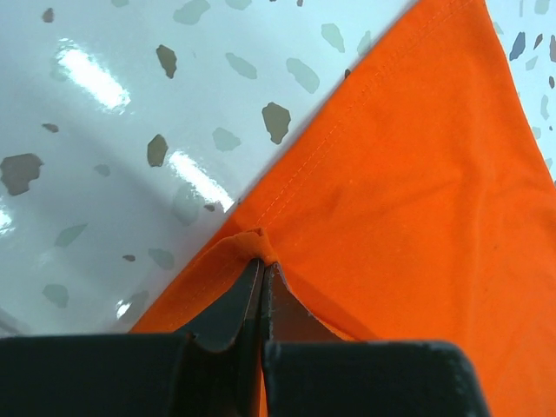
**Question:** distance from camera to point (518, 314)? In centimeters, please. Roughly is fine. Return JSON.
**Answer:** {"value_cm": 30}

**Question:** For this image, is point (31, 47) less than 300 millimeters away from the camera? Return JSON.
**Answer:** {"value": true}

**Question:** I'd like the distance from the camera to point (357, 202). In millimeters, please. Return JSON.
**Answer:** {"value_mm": 195}

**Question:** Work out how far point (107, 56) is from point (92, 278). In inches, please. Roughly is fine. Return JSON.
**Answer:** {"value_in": 4}

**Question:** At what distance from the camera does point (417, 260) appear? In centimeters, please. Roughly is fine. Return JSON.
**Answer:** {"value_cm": 23}

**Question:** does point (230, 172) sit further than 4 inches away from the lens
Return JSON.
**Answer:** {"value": true}

